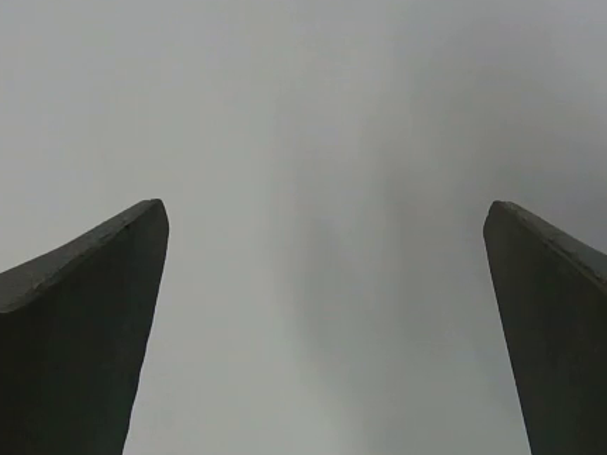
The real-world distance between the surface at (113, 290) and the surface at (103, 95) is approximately 31.5 cm.
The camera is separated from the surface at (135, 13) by 39.3 cm.
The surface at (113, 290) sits 11.6 cm from the camera.
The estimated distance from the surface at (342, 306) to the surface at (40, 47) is 38.1 cm.
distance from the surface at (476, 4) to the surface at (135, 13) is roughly 25.7 cm
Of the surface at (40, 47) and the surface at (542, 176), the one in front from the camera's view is the surface at (542, 176).
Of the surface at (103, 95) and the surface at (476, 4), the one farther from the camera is the surface at (103, 95).
